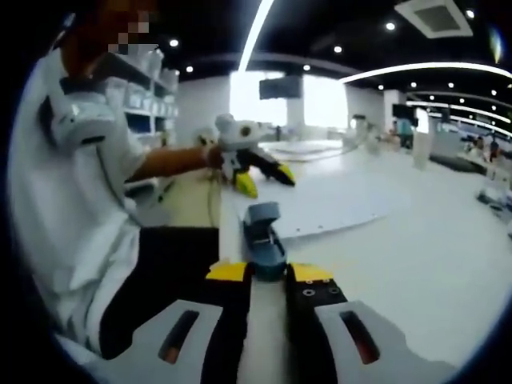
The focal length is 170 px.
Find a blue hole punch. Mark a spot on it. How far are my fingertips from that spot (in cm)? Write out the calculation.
Where the fingertips would meet: pixel (280, 256), depth ≈ 12.8 cm
Blue hole punch: pixel (264, 246), depth ≈ 12.3 cm
Forward = object depth - fingertip depth = 12.3 - 12.8 = -0.5 cm
Right of the fingertips ≈ -1.2 cm
Down from the fingertips ≈ -1.1 cm
Distance = √(forward² + right² + down²) = √((-0.5)² + (-1.2)² + (-1.1)²) = 1.7 cm
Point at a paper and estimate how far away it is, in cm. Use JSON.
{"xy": [340, 200], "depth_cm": 24.2}
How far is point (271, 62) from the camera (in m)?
3.92
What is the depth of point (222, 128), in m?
0.33
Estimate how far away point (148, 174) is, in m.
0.42
